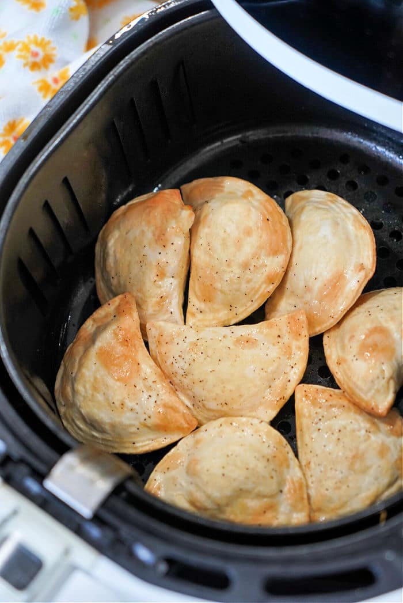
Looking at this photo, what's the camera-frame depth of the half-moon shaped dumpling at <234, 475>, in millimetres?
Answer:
roughly 458 millimetres
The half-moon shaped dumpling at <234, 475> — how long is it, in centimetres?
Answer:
roughly 8 centimetres
